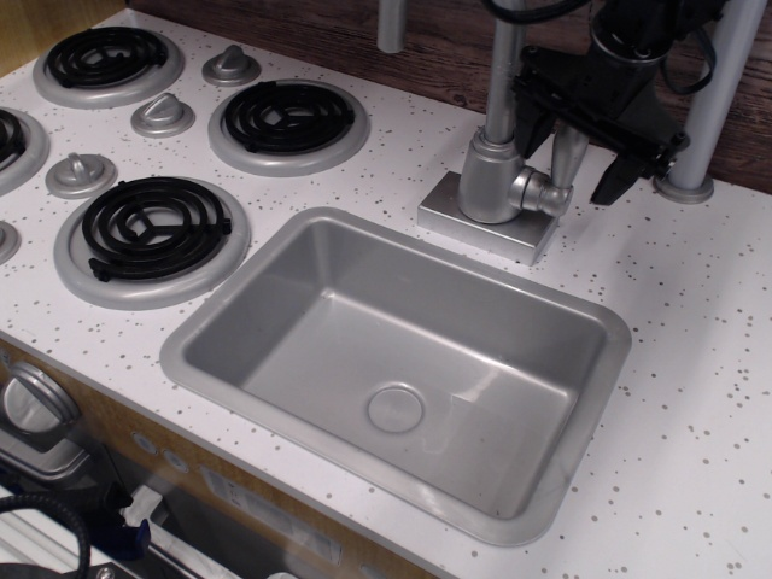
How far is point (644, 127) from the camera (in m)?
0.39
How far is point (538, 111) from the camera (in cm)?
41.5
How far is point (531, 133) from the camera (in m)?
0.43
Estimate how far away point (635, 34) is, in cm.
34.3
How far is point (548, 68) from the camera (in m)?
0.40
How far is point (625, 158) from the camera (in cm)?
39.9
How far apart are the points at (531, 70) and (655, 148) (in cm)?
8.2
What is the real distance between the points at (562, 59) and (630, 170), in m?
0.07
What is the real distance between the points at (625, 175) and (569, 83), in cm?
5.9
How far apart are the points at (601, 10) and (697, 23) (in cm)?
4.6
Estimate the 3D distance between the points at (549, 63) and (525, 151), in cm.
6.0
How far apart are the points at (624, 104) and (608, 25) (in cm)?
4.4
